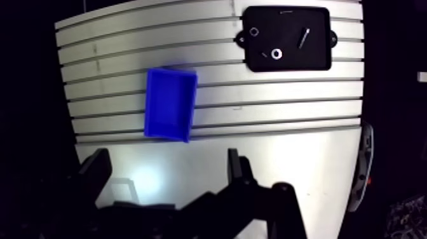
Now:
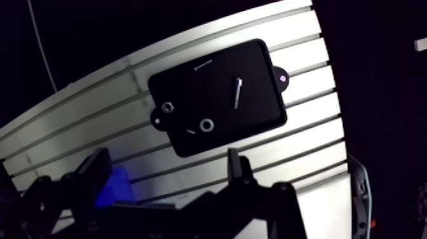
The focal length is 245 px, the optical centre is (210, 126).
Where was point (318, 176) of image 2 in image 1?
[339, 121]
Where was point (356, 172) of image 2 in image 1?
[365, 128]
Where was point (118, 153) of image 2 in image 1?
[195, 59]
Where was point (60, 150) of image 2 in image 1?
[137, 45]
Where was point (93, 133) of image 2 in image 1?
[179, 36]
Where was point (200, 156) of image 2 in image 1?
[264, 76]
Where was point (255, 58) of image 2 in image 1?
[319, 20]
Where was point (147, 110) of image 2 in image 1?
[234, 31]
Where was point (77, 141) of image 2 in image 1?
[160, 40]
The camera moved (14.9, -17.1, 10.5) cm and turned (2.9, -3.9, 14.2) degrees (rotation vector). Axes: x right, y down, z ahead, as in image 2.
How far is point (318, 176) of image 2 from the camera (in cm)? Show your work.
Match in image 1: (339, 121)
Lens distortion: too large to triangulate
Depth ~ 44.5 cm
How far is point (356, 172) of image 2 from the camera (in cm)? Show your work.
Match in image 1: (365, 128)
Lens distortion: too large to triangulate
Depth ~ 43.9 cm
